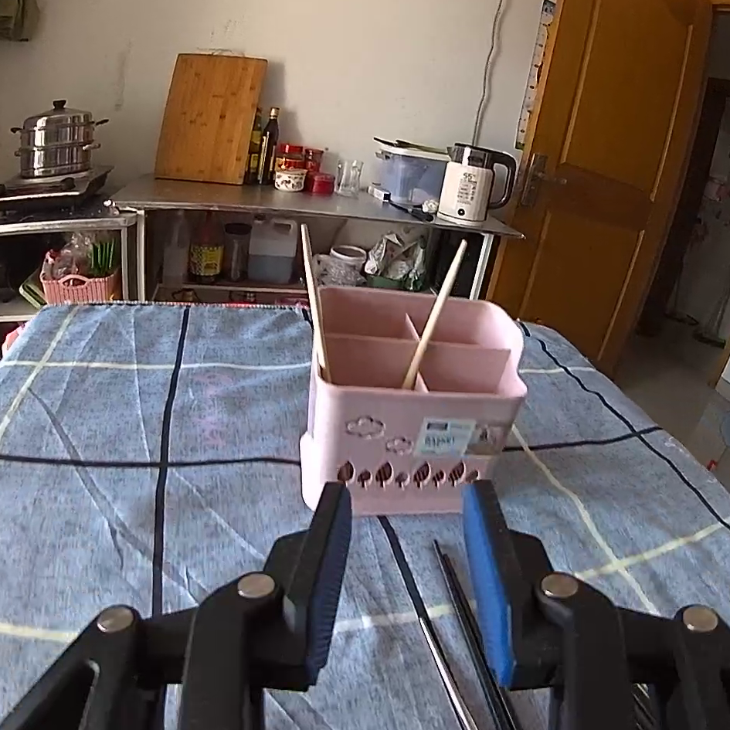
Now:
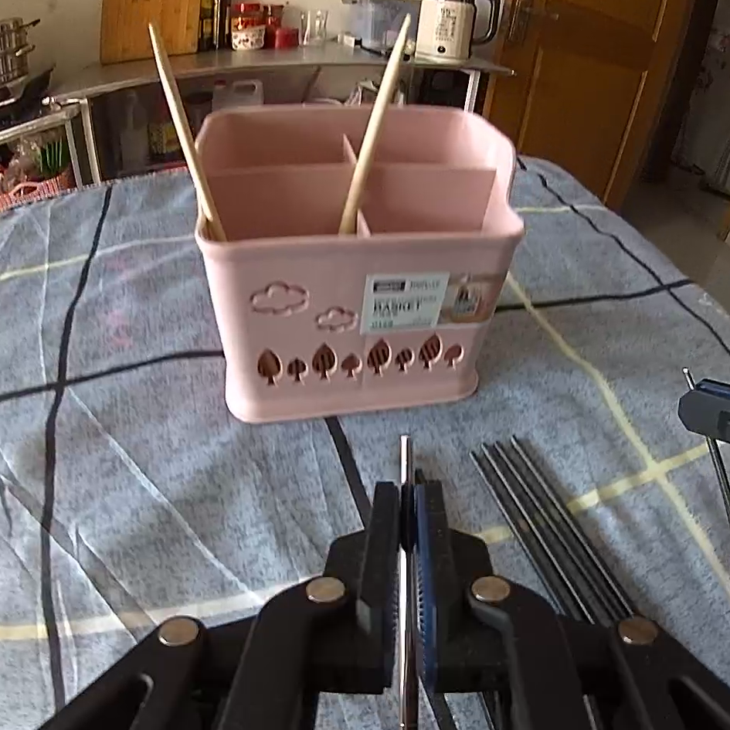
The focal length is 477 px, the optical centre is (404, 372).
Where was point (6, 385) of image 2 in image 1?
[111, 455]
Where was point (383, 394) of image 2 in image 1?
[421, 502]
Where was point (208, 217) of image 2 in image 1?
[322, 366]
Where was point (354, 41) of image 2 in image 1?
[383, 194]
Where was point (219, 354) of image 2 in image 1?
[296, 463]
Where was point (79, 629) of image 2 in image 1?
hidden
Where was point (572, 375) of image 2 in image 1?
[556, 498]
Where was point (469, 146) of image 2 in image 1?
[493, 331]
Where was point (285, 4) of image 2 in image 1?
[325, 150]
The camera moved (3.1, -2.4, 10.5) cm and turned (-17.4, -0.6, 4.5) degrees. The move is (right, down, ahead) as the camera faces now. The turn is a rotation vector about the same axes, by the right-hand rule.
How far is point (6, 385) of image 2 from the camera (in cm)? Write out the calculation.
In image 1: (111, 455)
Lens distortion: too large to triangulate
Depth ≈ 22.8 cm
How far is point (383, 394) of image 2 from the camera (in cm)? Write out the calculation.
In image 1: (421, 502)
Lens distortion: small
Corrected for the turn = (421, 502) rotated by (17.4, 0.6, -4.5) degrees = (430, 352)
Disparity in x = 430 − 383 = 47 px
Pixels from centre = 430 − 404 = 26 px
Depth = (focal length × move right − pixels from centre × move ahead) ÷ disparity = (477 × 3.1 − 26 × 10.5) ÷ 47 = (1478.7 − 273) ÷ 47 = 1205.7 ÷ 47 = 25.7 cm
